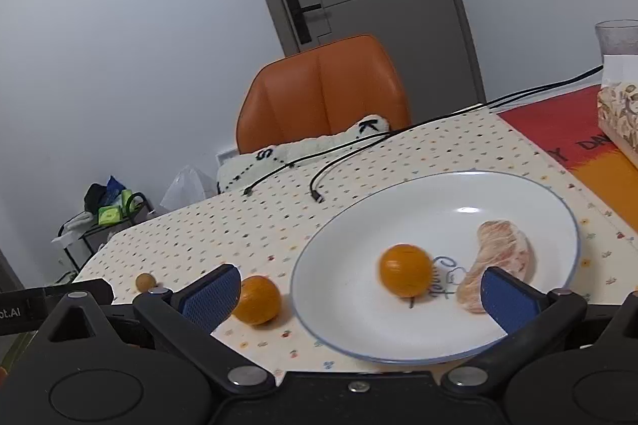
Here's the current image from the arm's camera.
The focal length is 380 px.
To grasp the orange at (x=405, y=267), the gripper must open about 1.5 in.
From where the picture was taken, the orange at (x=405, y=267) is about 9.9 in away.
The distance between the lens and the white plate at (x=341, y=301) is 10.7 in.
